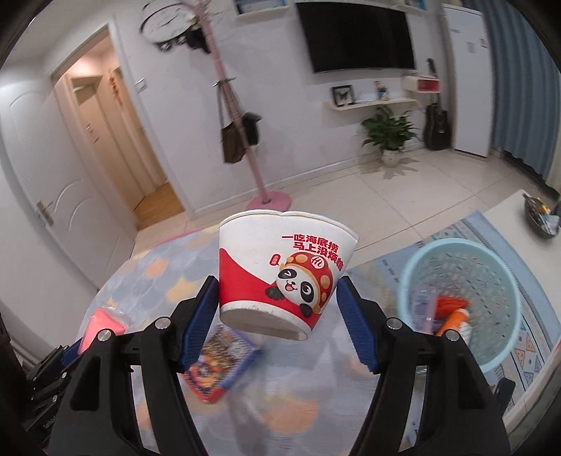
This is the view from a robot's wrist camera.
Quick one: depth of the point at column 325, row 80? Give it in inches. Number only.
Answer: 53.4
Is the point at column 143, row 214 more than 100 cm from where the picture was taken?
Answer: yes
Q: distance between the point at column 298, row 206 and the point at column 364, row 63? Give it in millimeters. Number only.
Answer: 1305
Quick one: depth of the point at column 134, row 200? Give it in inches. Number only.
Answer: 101.3
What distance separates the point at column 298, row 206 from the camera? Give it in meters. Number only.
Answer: 1.606
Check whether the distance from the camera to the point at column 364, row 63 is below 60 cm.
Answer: no
